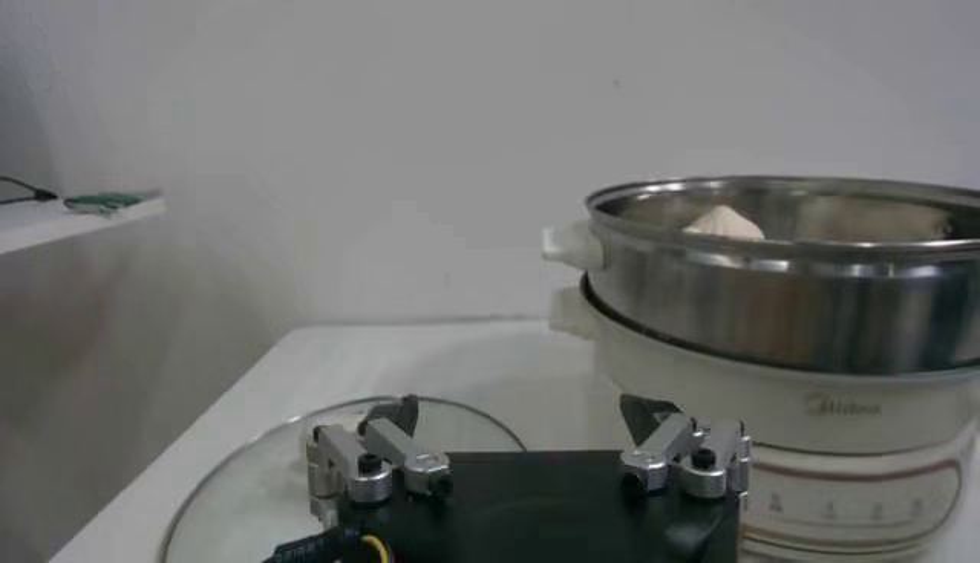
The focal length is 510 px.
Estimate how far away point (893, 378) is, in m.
0.27
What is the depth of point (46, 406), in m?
0.82
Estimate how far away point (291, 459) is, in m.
0.46
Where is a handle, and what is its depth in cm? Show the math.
Location: (570, 244)
Endpoints: (542, 245), (601, 245)
Span in pixels = 601 − 542 = 59 px
Actual span ≈ 4.3 cm
Distance from the camera = focal length × actual span ÷ span in pixels = 510 × 4.3 ÷ 59 = 37.2 cm
